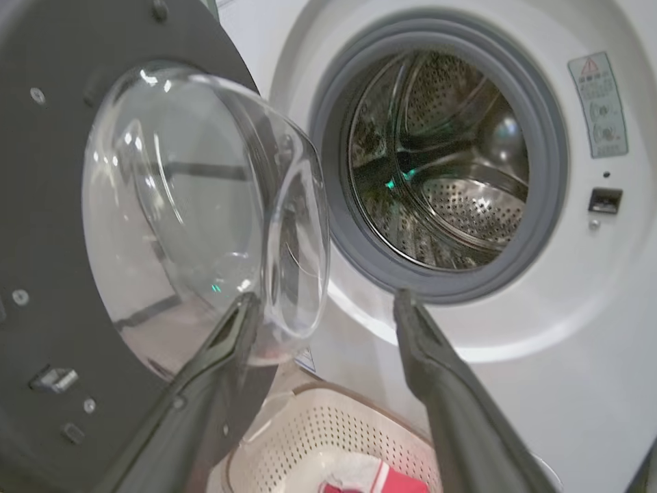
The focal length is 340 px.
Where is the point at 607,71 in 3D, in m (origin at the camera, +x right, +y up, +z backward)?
(0.217, 0.136, -0.255)

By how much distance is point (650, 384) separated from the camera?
0.308m

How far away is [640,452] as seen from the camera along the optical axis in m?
0.338

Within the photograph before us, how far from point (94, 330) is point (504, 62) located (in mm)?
379

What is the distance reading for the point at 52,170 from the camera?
6.30 inches

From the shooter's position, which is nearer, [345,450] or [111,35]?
[111,35]

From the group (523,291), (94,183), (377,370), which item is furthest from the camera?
(377,370)

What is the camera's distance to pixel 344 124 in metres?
0.503

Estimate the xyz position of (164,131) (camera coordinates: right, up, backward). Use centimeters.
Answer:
(-10.3, 7.2, -20.6)

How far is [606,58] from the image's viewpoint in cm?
25.2

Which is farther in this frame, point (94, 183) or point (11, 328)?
point (94, 183)

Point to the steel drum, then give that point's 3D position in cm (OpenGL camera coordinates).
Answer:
(439, 158), at (24.6, 19.3, -74.6)

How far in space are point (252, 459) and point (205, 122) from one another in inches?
19.58

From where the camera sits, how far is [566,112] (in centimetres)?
28.4

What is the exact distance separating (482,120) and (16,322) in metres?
0.741

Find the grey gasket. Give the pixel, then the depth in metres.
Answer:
(545, 205), 0.321 metres

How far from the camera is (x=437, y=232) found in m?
0.774

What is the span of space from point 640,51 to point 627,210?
0.410 ft

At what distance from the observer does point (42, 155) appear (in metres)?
0.155
